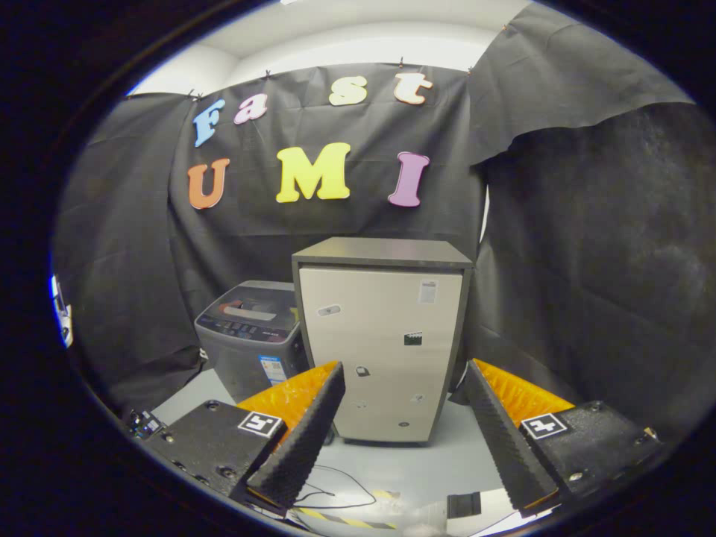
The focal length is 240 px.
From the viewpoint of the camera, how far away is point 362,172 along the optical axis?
1009 millimetres

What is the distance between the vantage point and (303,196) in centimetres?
106.9

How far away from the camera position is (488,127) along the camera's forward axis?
2.028 feet

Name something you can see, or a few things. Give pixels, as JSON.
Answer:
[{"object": "small dark block", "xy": [464, 505]}]

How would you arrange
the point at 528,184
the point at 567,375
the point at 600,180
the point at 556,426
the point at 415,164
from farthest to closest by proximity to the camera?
the point at 415,164 > the point at 528,184 > the point at 567,375 > the point at 600,180 > the point at 556,426

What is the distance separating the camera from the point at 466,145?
0.858 metres

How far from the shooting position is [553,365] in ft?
1.610

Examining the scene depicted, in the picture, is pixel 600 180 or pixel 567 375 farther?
pixel 567 375

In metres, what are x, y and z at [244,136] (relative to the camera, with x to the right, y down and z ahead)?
(-0.667, -0.785, 0.982)

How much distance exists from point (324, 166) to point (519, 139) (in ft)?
2.697

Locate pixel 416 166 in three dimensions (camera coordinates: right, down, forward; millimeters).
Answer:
(243, -532, 975)

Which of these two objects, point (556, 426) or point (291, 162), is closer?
point (556, 426)

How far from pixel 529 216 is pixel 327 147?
0.912 meters

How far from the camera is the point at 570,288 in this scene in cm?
44.0

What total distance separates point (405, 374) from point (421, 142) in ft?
3.470

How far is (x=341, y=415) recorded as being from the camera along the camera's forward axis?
0.664 m

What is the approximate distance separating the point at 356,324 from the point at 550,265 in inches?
22.46

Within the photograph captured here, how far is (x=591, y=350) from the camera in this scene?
34.1 centimetres
